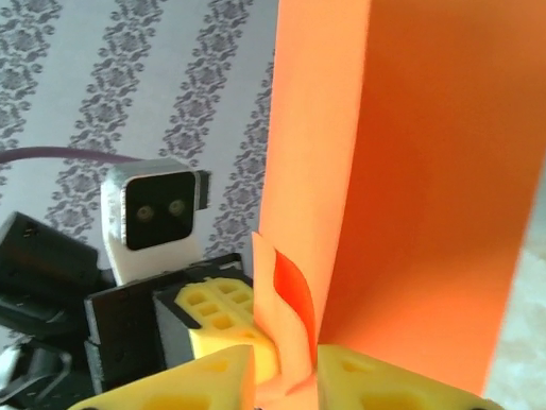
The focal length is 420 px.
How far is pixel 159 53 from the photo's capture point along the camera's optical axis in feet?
2.23

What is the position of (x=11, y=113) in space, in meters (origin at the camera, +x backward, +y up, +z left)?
(-0.621, 0.136, 0.386)

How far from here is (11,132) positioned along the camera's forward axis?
24.60 inches

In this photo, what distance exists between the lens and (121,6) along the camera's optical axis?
25.59 inches

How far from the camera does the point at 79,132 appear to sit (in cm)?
65.6

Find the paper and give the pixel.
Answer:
[443, 159]

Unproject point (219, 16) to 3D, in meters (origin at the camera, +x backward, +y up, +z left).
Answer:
(-0.702, 0.317, 0.090)

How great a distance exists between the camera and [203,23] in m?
0.69

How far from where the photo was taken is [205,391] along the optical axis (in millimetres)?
70

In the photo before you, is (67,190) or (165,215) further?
(67,190)

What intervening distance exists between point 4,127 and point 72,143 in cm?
9.3

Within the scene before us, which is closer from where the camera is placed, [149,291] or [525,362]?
[149,291]

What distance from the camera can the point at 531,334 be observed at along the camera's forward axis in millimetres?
305

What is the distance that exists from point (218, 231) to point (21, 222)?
52.3 cm

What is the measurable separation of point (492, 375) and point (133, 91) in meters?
0.62

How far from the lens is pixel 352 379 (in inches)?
2.86

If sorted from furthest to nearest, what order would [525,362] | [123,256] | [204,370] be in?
[525,362]
[123,256]
[204,370]

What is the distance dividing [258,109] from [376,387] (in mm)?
711
